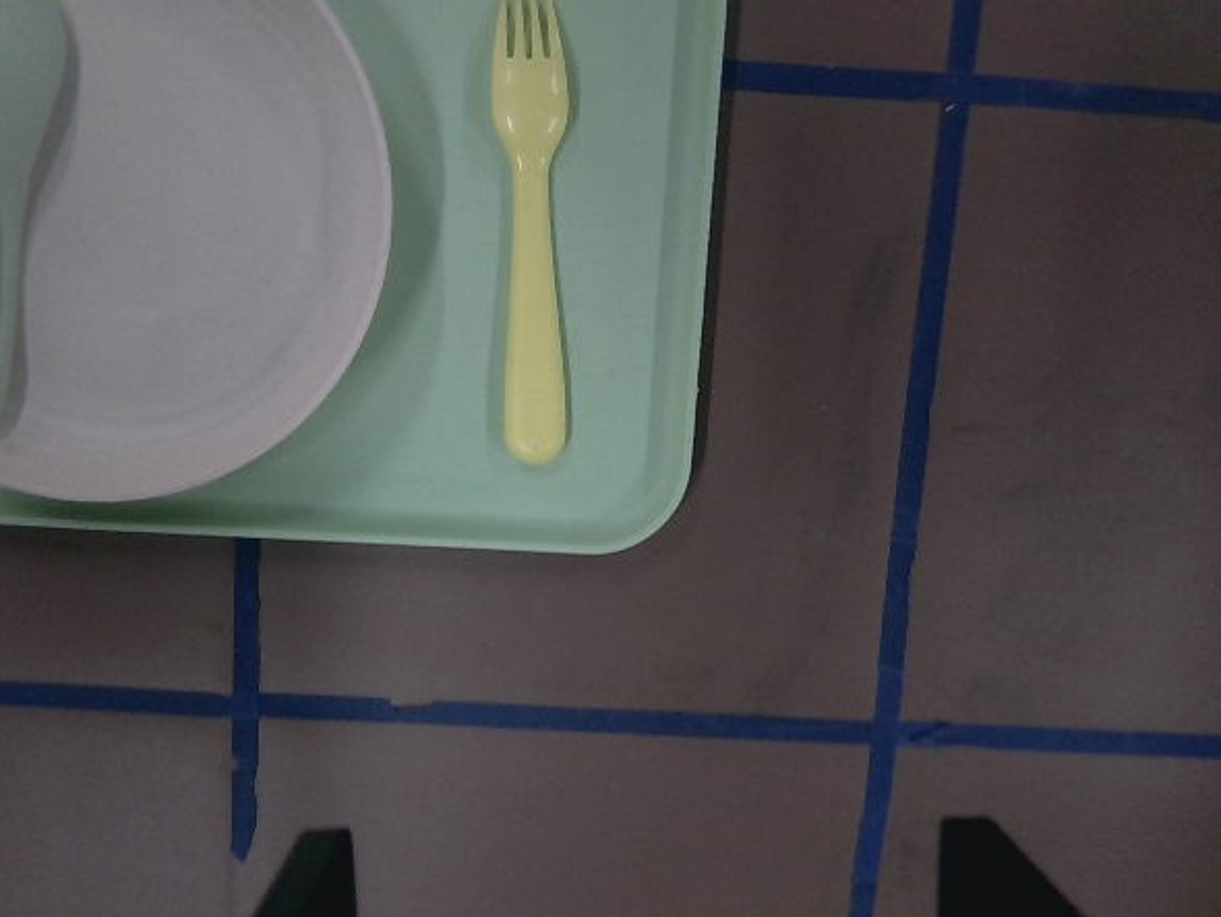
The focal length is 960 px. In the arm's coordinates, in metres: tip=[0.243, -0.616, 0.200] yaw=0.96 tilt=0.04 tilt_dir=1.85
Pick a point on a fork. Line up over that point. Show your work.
Fork: pixel (530, 83)
Spot straight below the gripper: (592, 617)
Gap right in the image ≈ -0.018 m
Gap up in the image ≈ 0.185 m
Image right, in the arm's axes = (cos(yaw), sin(yaw)) = (cos(0.96), sin(0.96)) = (0.574, 0.819)
Image up, in the arm's axes = (-sin(yaw), cos(yaw)) = (-0.819, 0.574)
Move = gap right · image right + gap up · image up = -0.018 · (0.574, 0.819) + 0.185 · (-0.819, 0.574) = (-0.162, 0.091) m
New position = tip + move = (0.243, -0.616) + (-0.162, 0.091) = (0.081, -0.525) m
Distance to move = √((-0.162)² + 0.091²) = 0.186 m
Lined up to begin with (within 0.02 m)? 0.186 ≥ 0.02, so no
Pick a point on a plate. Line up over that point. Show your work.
Plate: pixel (207, 243)
Spot straight below the gripper: (592, 617)
Gap right in the image ≈ -0.131 m
Gap up in the image ≈ 0.137 m
Image right, in the arm's axes = (cos(yaw), sin(yaw)) = (cos(0.96), sin(0.96)) = (0.574, 0.819)
Image up, in the arm's axes = (-sin(yaw), cos(yaw)) = (-0.819, 0.574)
Move = gap right · image right + gap up · image up = -0.131 · (0.574, 0.819) + 0.137 · (-0.819, 0.574) = (-0.187, -0.029) m
New position = tip + move = (0.243, -0.616) + (-0.187, -0.029) = (0.056, -0.645) m
Distance to move = √((-0.187)² + (-0.029)²) = 0.189 m
Lined up to begin with (within 0.02 m)? 0.189 ≥ 0.02, so no
